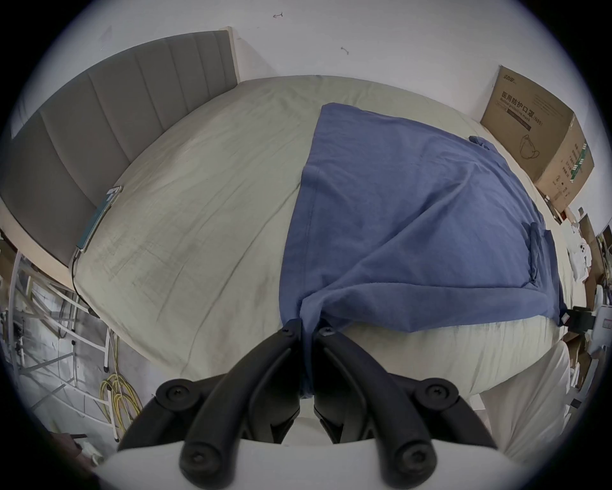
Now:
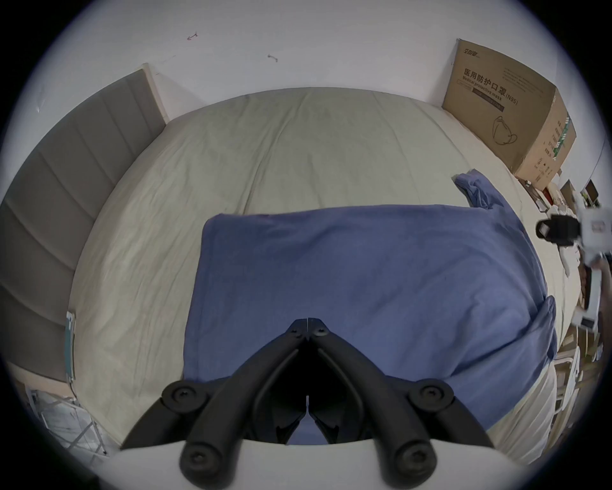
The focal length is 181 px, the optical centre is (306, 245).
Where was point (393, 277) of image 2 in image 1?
[446, 178]
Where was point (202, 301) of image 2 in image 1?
[314, 156]
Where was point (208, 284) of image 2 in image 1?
[319, 149]
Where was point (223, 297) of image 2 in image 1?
[333, 156]
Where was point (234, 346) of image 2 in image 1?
[343, 180]
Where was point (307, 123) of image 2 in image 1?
[377, 100]
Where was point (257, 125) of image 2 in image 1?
[337, 92]
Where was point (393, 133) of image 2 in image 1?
[439, 122]
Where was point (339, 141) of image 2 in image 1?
[403, 114]
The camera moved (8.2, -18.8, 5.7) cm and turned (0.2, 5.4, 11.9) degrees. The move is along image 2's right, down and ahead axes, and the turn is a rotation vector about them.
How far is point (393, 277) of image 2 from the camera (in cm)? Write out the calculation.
In image 1: (446, 178)
Lens distortion: too large to triangulate
Depth ~ 18.9 cm
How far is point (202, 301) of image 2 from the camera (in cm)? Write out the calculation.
In image 1: (314, 156)
Lens distortion: too large to triangulate
Depth ~ 18.1 cm
